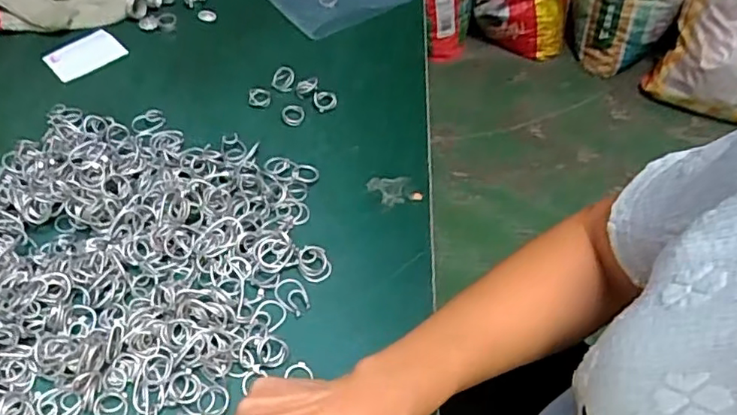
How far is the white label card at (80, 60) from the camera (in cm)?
61.0
